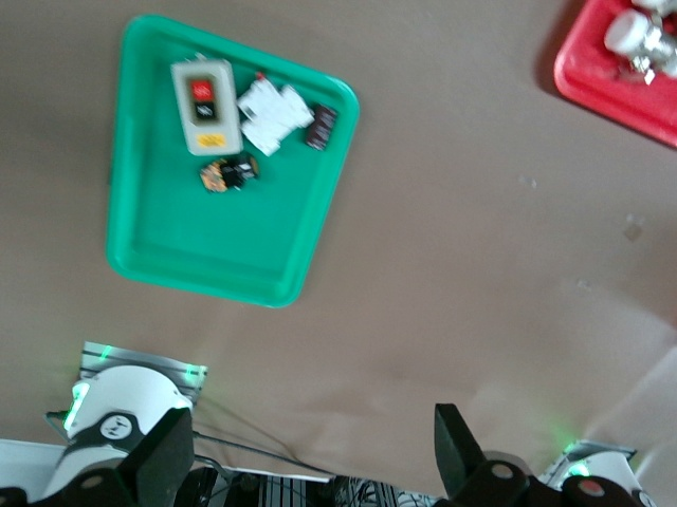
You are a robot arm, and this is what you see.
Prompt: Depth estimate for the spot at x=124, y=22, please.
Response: Close to 44.1 cm.

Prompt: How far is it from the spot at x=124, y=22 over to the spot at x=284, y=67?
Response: I get 17.6 cm.

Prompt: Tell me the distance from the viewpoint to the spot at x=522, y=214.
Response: Estimated at 62.0 cm.

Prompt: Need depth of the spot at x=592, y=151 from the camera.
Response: About 58.1 cm.

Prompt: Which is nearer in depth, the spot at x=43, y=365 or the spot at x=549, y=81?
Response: The spot at x=549, y=81 sits closer.

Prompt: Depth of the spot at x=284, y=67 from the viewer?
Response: Roughly 46.4 cm.

